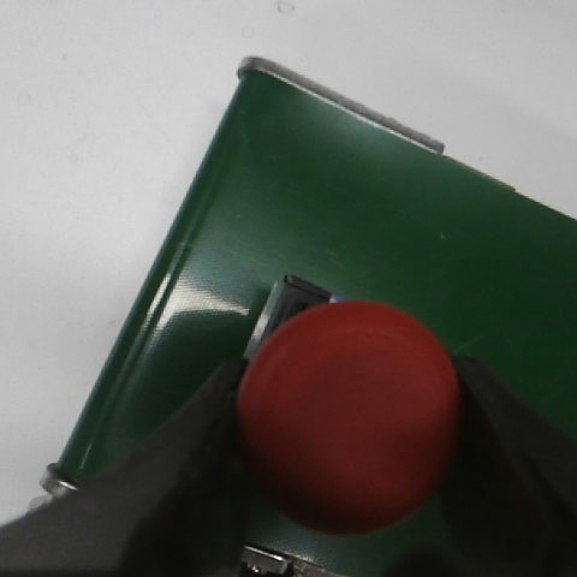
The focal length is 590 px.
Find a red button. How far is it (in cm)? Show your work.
Position in the image: (348, 409)
Opposite edges: (348, 301), (348, 533)
Apparent size = 533 - 301 = 232 px
Actual size ≈ 3.9 cm
Distance = focal length × actual size / apparent size = 590 × 3.9 / 232 = 9.9 cm
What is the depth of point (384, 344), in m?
0.103
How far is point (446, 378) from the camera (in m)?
0.105
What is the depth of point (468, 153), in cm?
30.3
